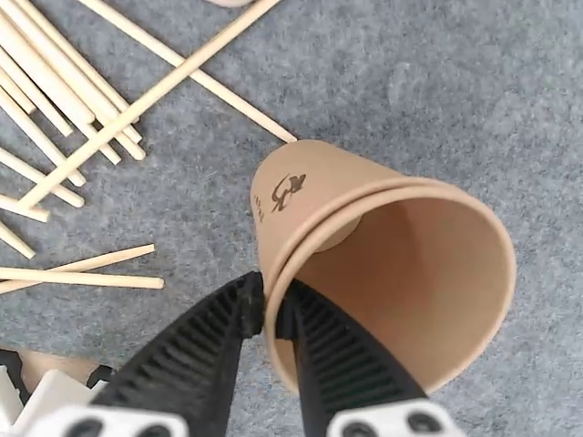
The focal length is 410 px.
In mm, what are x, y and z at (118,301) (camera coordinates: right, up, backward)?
(-96, -44, -217)

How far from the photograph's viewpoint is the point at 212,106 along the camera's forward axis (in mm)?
203

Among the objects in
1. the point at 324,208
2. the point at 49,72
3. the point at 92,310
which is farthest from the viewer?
the point at 92,310

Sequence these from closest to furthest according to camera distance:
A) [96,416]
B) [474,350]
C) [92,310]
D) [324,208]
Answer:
1. [96,416]
2. [324,208]
3. [474,350]
4. [92,310]

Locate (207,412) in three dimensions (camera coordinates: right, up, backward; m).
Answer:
(-0.018, -0.037, -0.079)

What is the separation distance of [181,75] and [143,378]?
148mm

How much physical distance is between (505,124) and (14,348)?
0.295 metres

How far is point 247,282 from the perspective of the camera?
0.405 ft

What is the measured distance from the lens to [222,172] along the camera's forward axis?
0.694ft

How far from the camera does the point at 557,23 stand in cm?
23.0

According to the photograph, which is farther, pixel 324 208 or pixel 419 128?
pixel 419 128

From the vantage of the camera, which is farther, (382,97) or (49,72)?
(382,97)

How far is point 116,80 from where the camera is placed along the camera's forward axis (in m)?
0.192

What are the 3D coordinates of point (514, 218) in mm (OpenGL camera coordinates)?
(132, 0, -255)

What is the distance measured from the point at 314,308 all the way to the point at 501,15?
0.665ft

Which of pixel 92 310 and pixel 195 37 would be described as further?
pixel 92 310

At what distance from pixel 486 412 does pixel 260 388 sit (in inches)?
6.45

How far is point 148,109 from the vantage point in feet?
0.647

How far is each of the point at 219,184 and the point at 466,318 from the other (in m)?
0.132

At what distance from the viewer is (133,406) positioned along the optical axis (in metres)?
0.078

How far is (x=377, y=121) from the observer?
222 millimetres

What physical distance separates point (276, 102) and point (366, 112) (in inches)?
1.92

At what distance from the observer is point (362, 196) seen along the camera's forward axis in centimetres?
11.3
